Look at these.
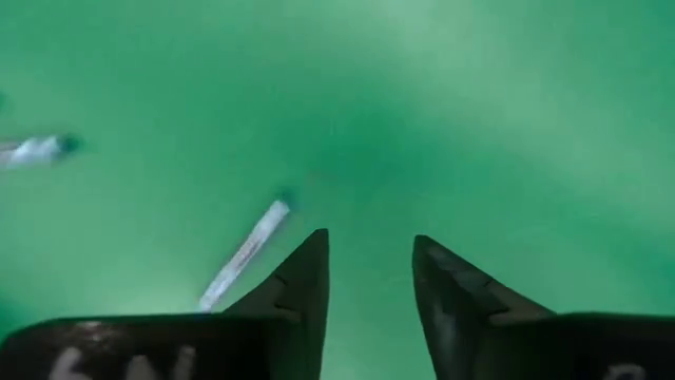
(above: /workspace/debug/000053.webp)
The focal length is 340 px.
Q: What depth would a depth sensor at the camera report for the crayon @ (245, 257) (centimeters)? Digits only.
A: 17.3
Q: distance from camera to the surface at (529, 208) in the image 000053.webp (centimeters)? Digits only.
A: 15.2
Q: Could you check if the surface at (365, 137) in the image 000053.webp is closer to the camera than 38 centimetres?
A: yes
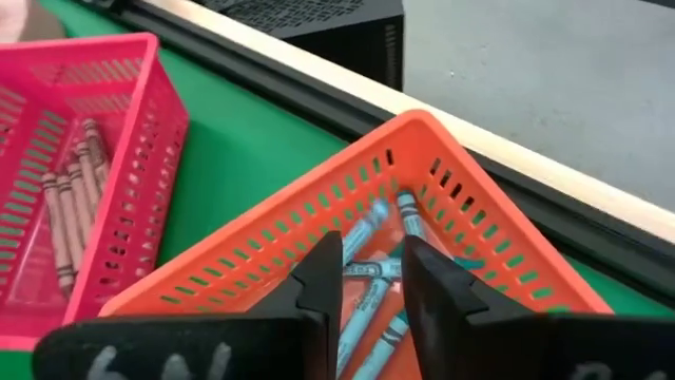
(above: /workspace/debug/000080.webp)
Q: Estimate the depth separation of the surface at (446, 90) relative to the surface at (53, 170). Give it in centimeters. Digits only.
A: 89.7
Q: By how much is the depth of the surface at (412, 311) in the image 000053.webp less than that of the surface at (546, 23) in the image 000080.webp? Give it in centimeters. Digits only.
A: 98.9
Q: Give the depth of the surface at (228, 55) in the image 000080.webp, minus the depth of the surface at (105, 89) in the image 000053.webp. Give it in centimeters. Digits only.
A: 5.8
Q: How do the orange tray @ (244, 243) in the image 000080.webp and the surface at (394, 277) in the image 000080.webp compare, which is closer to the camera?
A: orange tray @ (244, 243) in the image 000080.webp
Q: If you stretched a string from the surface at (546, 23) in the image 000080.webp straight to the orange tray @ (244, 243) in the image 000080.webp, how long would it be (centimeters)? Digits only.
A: 139.3
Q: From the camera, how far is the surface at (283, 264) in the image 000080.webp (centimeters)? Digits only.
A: 17.1
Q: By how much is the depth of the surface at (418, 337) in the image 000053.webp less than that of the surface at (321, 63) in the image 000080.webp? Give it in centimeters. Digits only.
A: 5.1
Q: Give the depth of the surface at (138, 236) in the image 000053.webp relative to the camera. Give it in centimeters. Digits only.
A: 18.0
